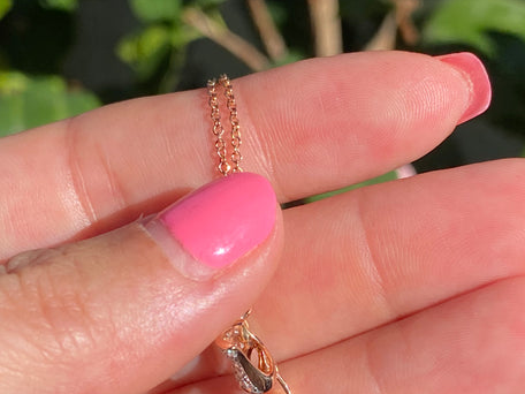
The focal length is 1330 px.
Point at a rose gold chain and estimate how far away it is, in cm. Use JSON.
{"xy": [220, 129], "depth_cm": 16.7}
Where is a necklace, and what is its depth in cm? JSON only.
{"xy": [238, 334], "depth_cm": 16.4}
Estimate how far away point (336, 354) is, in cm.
16.7
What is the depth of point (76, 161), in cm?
17.0
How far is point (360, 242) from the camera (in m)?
0.17
